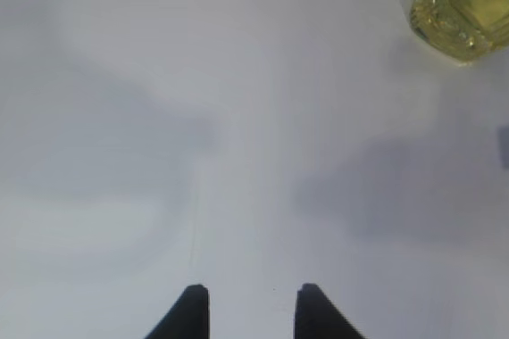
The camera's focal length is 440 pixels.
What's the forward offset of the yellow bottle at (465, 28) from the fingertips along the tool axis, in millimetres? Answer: Roughly 192 millimetres.
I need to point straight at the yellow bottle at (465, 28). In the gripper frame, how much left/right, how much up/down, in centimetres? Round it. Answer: Move the gripper 13 centimetres to the right and 7 centimetres up.
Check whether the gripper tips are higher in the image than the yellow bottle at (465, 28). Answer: No.
